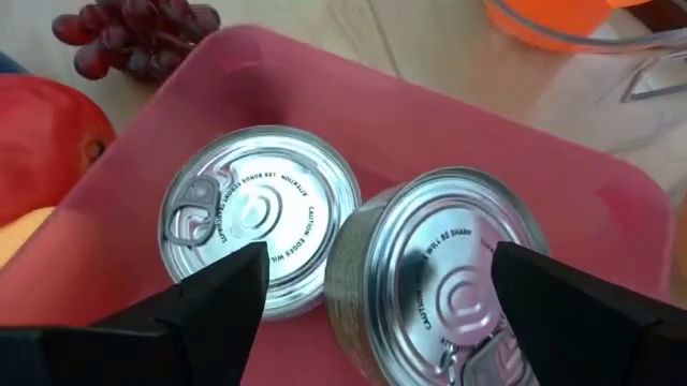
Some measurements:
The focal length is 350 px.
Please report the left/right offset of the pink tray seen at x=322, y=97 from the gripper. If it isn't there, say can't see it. 2.1 cm to the left, roughly.
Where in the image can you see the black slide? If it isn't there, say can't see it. can't see it
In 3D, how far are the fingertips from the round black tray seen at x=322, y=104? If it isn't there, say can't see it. can't see it
